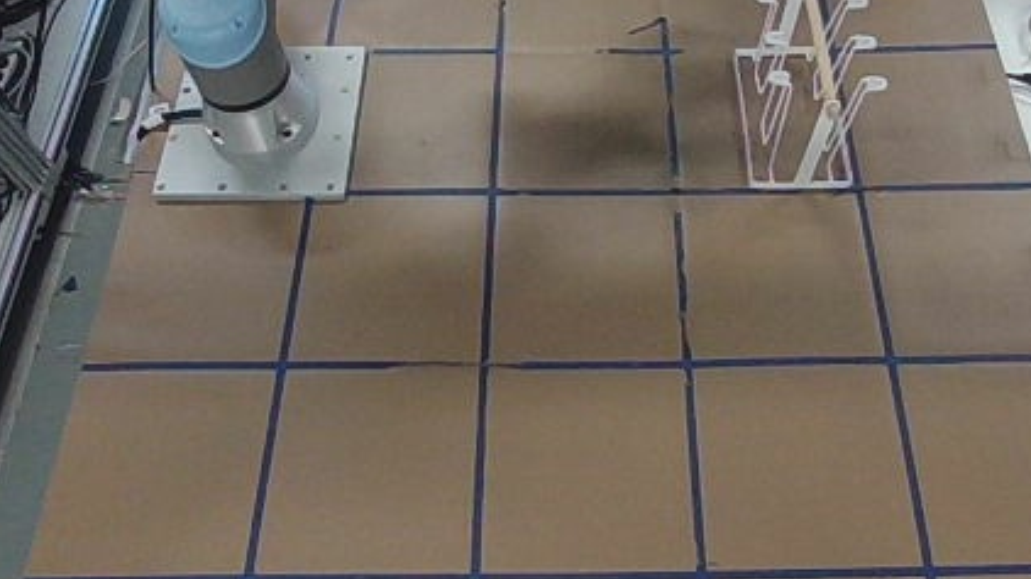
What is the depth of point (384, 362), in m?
1.06
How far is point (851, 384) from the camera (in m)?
1.04
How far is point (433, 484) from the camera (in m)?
1.00
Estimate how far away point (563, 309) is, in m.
1.10
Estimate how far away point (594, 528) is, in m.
0.97
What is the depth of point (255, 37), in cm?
104.9
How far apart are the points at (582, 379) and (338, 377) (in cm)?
28.6
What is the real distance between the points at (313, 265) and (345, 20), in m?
0.40
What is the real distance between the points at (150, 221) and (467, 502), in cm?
55.8
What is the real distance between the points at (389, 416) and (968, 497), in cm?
64.7
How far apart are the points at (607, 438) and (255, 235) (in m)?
0.52
